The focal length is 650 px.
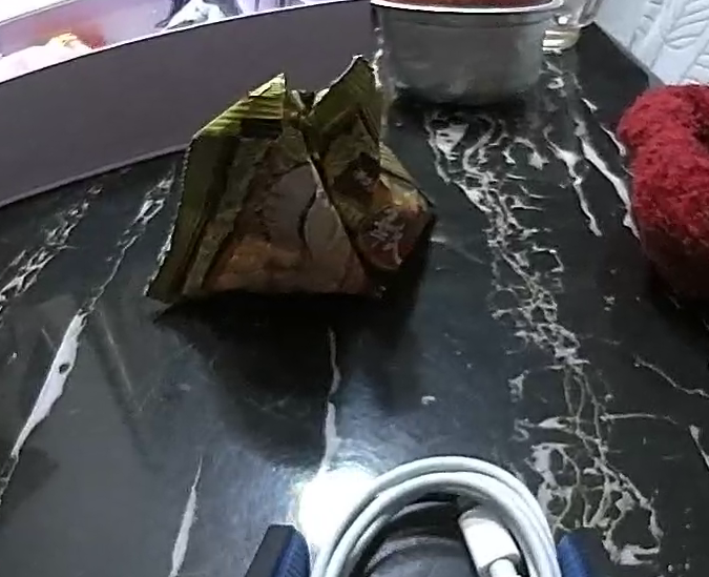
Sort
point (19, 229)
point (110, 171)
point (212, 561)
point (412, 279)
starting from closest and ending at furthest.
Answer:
point (212, 561) < point (412, 279) < point (19, 229) < point (110, 171)

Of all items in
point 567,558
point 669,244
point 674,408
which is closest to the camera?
point 567,558

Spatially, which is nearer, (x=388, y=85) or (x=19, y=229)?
(x=19, y=229)

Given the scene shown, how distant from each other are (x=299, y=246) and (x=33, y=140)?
174 mm

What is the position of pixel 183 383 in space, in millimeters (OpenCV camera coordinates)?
(-47, 25, 171)

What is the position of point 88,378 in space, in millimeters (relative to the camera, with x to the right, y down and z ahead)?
(-78, 24, 176)

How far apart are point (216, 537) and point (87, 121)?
213 millimetres

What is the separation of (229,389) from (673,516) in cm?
11.5

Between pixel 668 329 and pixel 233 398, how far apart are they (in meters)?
0.125

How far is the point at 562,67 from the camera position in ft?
1.215

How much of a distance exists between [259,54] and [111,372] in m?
0.170

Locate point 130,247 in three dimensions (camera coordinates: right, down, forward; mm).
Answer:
(-83, -17, 231)

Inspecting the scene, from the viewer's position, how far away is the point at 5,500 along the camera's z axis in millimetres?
142

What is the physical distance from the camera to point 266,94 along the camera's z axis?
0.472ft

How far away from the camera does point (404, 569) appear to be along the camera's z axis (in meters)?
0.122

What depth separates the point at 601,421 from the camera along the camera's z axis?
5.85 inches

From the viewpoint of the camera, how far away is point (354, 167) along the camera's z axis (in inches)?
6.62

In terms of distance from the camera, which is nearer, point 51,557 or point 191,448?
point 51,557

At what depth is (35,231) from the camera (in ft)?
0.823

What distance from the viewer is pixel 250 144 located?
0.495 feet

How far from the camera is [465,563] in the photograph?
0.400 ft

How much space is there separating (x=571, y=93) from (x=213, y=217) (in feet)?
0.784
